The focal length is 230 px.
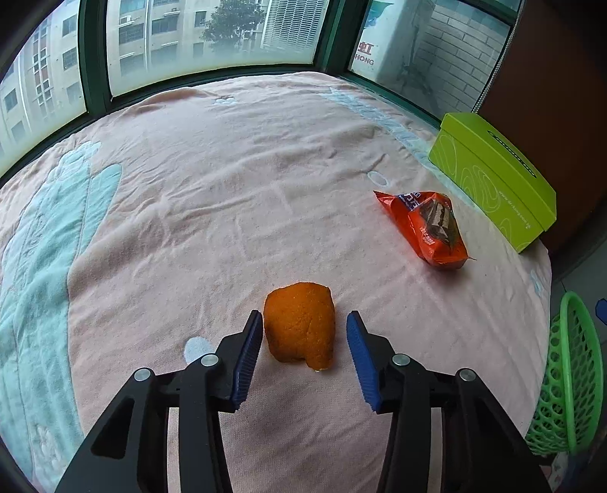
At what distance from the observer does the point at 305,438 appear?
9.8cm

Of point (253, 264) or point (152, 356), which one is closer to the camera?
point (152, 356)

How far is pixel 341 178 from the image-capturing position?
0.721ft

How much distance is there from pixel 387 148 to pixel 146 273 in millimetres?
315

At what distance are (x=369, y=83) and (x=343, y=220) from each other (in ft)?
1.968

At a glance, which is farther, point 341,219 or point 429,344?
point 341,219

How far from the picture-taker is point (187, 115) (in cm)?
25.6

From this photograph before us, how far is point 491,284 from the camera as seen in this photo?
0.599 ft

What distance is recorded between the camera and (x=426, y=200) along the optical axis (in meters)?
0.180

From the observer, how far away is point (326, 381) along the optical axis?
0.119 meters

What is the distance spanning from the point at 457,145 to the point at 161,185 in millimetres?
363

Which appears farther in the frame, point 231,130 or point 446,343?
point 231,130

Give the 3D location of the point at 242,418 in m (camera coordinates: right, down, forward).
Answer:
(-0.032, 0.085, 0.099)

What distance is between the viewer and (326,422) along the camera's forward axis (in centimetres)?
10.5

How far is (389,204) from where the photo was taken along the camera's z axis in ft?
0.624

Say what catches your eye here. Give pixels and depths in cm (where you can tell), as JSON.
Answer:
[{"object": "orange snack wrapper", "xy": [429, 228], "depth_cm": 16.5}, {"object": "pink blanket", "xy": [228, 190], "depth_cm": 18.5}, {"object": "orange peel", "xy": [300, 326], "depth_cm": 11.6}, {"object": "green mesh basket", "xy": [573, 360]}, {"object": "lime-green cardboard box", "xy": [493, 171], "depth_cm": 21.4}]

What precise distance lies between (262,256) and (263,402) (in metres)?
0.093

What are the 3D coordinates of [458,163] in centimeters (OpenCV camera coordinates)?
(22.2, -13.5, 25.9)
